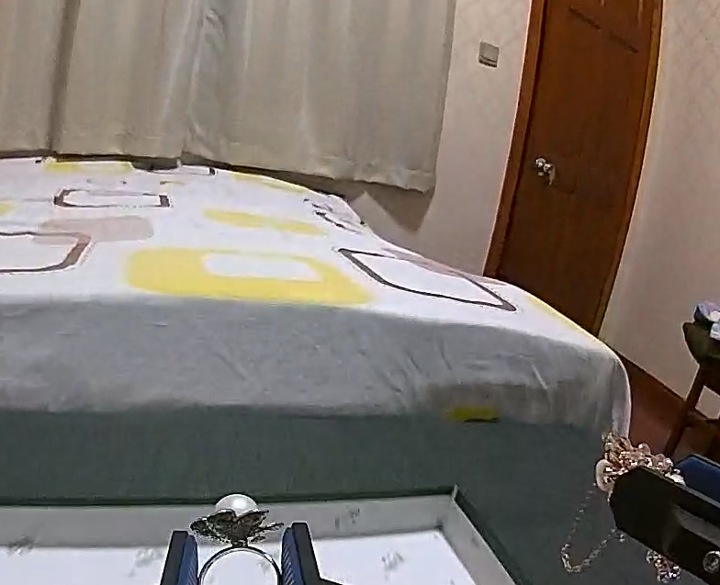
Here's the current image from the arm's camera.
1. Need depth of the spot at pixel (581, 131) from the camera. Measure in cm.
230.6
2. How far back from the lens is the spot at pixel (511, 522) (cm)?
41.3
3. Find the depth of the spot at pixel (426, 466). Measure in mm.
481
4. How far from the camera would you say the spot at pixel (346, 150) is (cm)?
194.5
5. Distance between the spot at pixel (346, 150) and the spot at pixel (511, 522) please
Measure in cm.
168.2
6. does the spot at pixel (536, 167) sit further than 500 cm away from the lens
no
